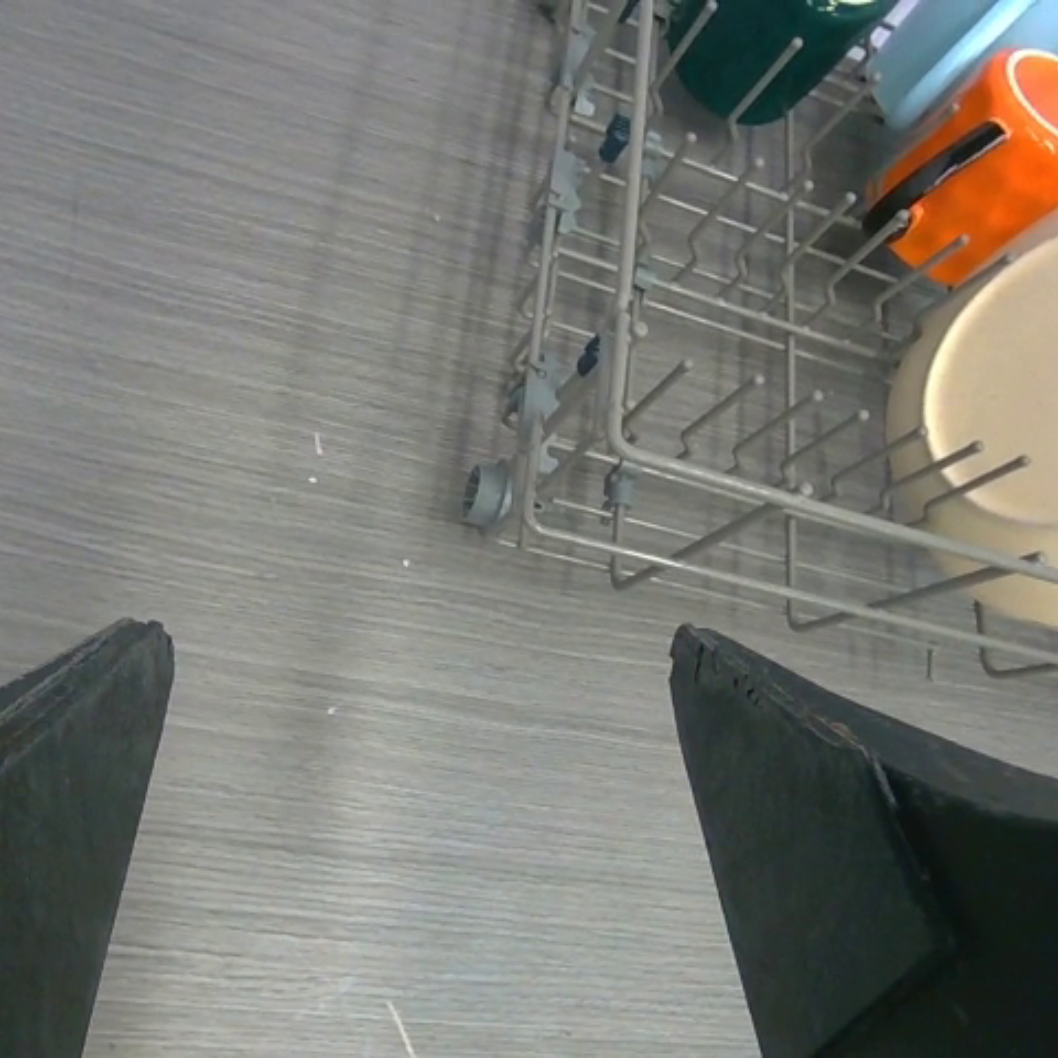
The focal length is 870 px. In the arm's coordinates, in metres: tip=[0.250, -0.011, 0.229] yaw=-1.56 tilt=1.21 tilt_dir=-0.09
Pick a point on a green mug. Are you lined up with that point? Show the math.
Green mug: pixel (748, 34)
Spot straight below the gripper: (284, 745)
Offset right in the image: about 0.204 m
Offset up in the image: about 0.341 m
Image right, in the arm's axes = (cos(yaw), sin(yaw)) = (cos(-1.56), sin(-1.56)) = (0.011, -1.000)
Image up, in the arm's axes = (-sin(yaw), cos(yaw)) = (1.000, 0.011)
Move = offset right * image right + offset up * image up = 0.204 * (0.011, -1.000) + 0.341 * (1.000, 0.011) = (0.343, -0.200) m
Goal = tip + move = (0.250, -0.011) + (0.343, -0.200) = (0.593, -0.211) m
Length of the move = sqrt(0.343^2 + (-0.200)^2) = 0.397 m
Lined up (within 0.02 m)? 0.397 >= 0.02, so no
